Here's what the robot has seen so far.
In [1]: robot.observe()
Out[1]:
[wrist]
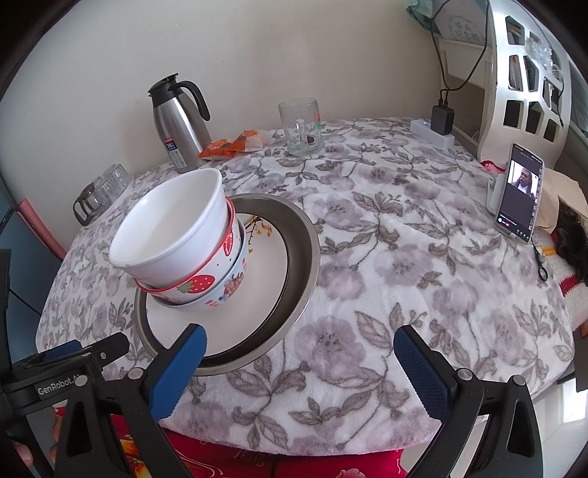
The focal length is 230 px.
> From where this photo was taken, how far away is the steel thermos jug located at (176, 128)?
Approx. 43.1 cm
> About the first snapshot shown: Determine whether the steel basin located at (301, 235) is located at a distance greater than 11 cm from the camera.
Yes
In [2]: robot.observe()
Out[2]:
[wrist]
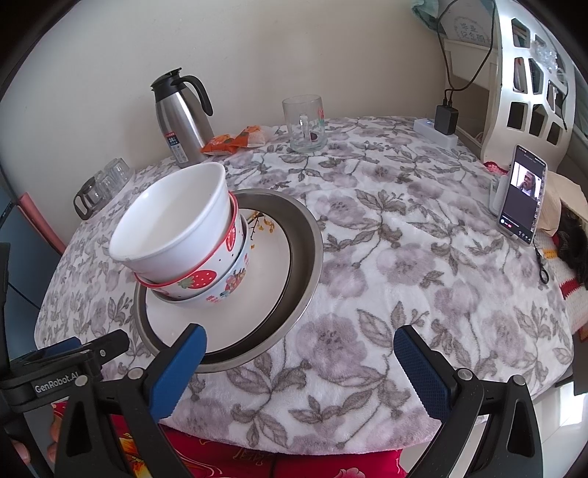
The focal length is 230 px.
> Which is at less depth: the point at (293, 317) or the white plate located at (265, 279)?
The point at (293, 317)
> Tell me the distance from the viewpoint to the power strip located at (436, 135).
Approx. 38.9 cm
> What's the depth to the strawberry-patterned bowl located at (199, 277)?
Approx. 15.1 cm
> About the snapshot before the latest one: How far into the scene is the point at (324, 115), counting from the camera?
Approx. 55.5 cm
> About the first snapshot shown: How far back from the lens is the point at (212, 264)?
Approx. 15.4 cm
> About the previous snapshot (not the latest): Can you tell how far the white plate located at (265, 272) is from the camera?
Approx. 21.4 cm
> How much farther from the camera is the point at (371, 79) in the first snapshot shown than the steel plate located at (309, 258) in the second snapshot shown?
25.4 cm
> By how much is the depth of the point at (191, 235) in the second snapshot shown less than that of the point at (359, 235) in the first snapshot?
16.2 cm
